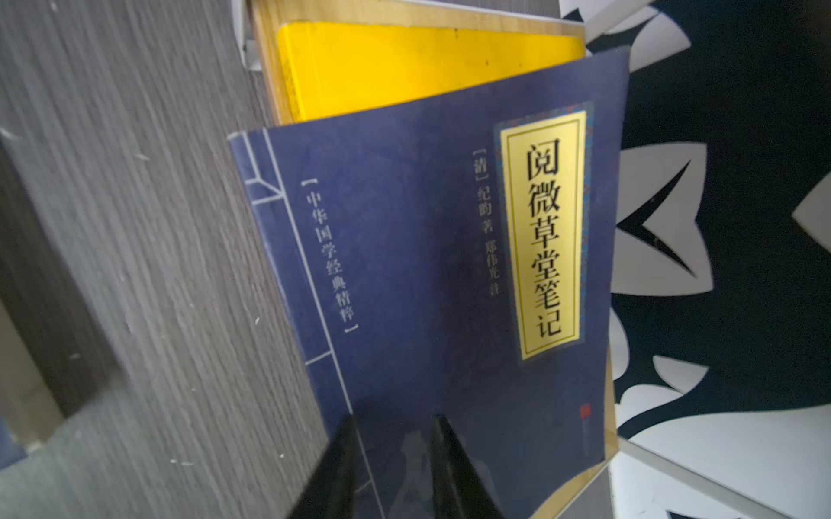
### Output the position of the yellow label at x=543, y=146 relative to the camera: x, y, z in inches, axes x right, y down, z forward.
(2.0, -1.5, 4.0)

